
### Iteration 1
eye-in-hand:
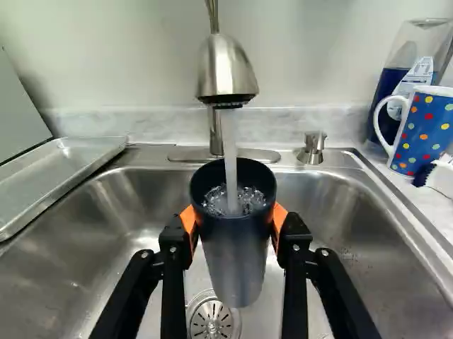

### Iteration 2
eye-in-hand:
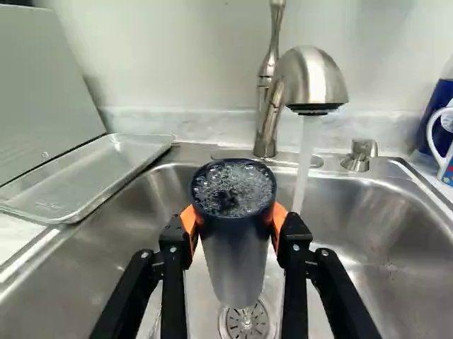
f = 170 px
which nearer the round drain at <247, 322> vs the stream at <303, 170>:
The stream.
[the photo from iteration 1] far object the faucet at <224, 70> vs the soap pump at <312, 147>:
The soap pump.
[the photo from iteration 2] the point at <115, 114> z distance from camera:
50.8 centimetres.
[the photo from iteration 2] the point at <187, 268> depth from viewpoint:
13.5 centimetres.
